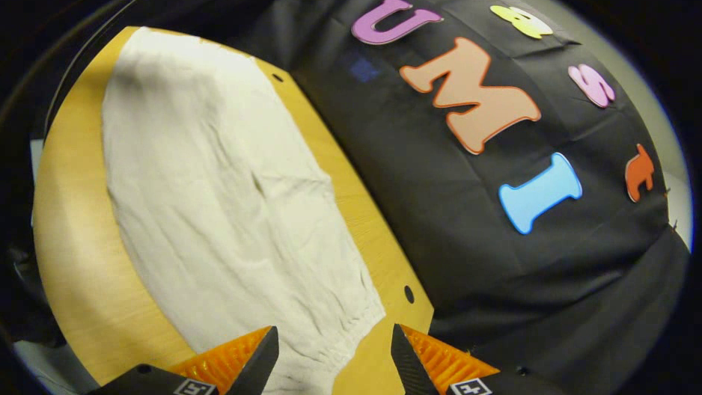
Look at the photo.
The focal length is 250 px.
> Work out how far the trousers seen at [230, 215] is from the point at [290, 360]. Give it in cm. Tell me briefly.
About 20.9 cm.
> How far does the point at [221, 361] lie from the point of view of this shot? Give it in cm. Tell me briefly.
About 7.6 cm.
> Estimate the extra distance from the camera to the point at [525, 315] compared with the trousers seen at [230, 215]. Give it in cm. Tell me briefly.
Around 30.6 cm, I think.
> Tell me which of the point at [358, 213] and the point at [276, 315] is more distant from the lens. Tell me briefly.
The point at [358, 213], I'd say.
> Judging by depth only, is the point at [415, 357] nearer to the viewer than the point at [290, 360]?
Yes.
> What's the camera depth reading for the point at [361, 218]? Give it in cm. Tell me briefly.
Estimated at 63.3 cm.
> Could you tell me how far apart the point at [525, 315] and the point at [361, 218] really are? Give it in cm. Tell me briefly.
Estimated: 70.4 cm.
